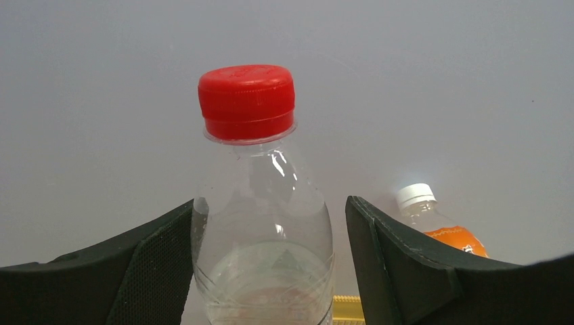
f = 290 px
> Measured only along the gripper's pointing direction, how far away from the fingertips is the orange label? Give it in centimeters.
1.0 cm
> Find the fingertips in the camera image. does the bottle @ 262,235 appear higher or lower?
Lower
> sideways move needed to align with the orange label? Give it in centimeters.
Right by 12.3 cm
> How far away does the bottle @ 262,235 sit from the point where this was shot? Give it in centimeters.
10.3 cm
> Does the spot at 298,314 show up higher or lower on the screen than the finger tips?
Lower
